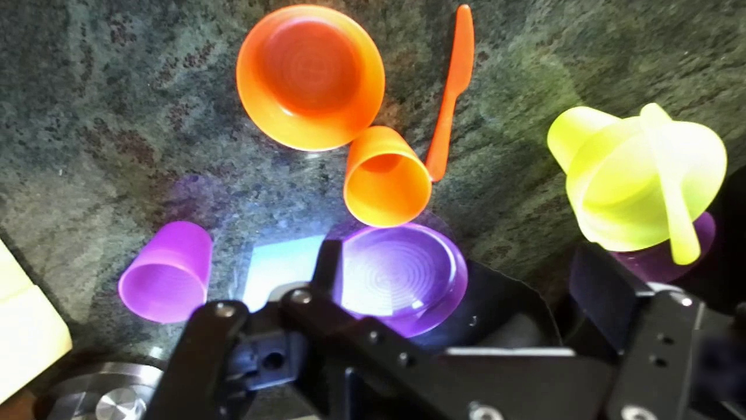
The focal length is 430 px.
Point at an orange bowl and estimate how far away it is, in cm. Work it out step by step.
Position in the image: (309, 66)
Opposite edges: (236, 77), (384, 77)
Span in the image = 384 - 236 = 148 px
Actual span ≈ 12.1 cm
Depth = focal length · actual span / span in the image = 430 · 12.1 / 148 = 35.2 cm
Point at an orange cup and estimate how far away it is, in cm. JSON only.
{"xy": [387, 191], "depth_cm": 41.8}
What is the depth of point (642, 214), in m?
0.390
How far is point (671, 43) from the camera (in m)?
0.417
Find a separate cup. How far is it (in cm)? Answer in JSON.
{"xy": [164, 280], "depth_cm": 45.0}
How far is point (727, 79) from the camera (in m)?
0.445
